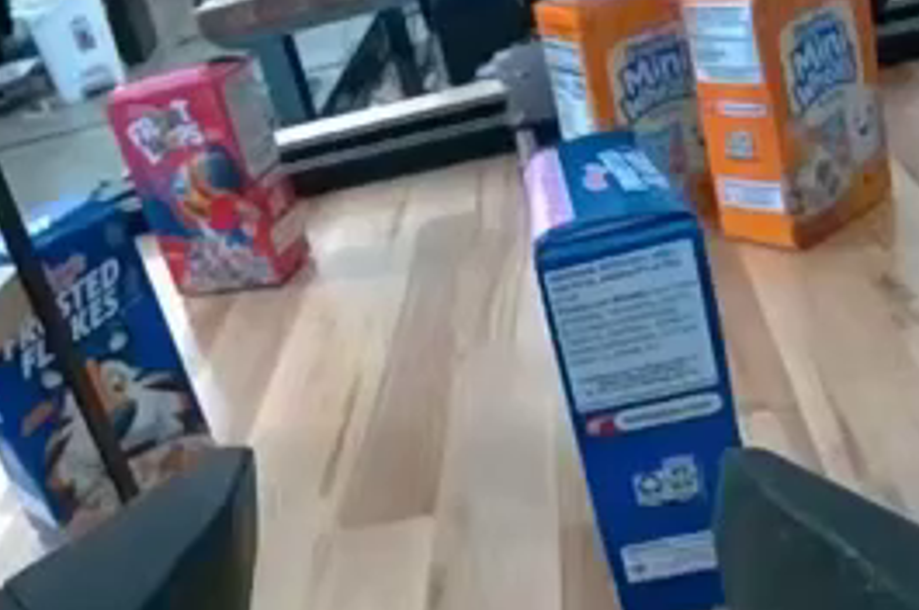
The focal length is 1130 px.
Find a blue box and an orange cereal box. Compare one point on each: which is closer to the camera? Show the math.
Blue box: at (619, 247), depth ≈ 27.4 cm
Orange cereal box: at (782, 32), depth ≈ 47.0 cm
Compare the depths: 27.4 < 47.0
Answer: blue box
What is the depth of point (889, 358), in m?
0.41
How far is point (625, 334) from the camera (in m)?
0.28
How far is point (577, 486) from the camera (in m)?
0.40
